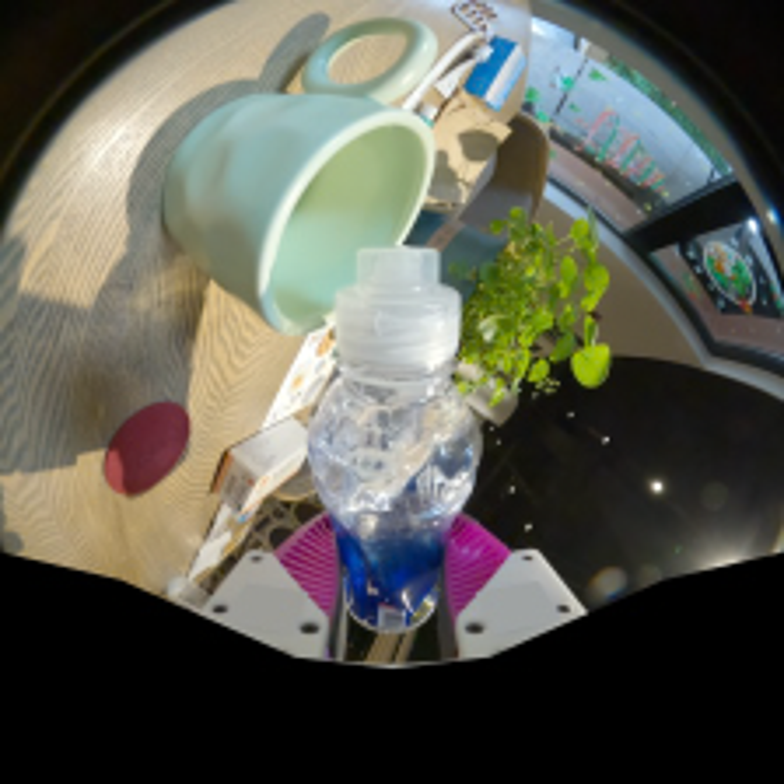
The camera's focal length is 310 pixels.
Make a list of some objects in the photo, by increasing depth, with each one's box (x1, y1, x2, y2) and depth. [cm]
1. light green pot: [164, 21, 438, 336], 6.3 cm
2. small cardboard box: [214, 420, 308, 522], 32.9 cm

